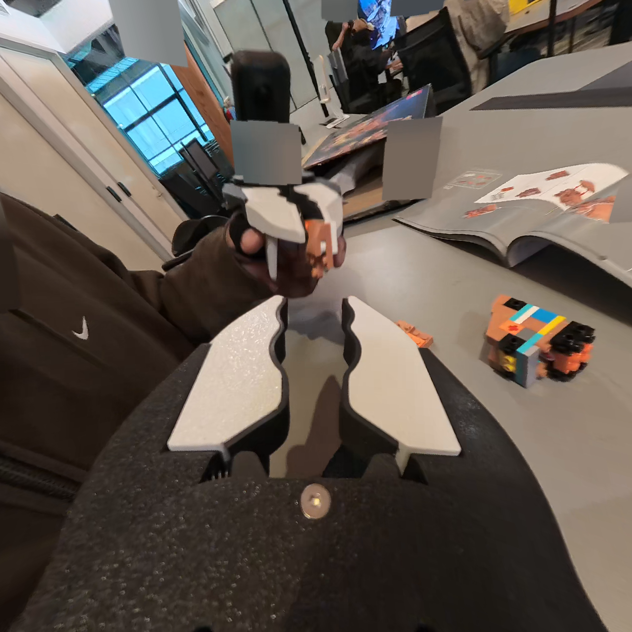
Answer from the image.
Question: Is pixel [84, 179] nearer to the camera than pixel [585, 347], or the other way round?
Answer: Pixel [585, 347]

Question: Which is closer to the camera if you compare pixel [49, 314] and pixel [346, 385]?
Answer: Pixel [346, 385]

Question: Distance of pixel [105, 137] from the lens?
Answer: 302.8 cm

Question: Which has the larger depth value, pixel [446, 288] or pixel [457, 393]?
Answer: Pixel [446, 288]

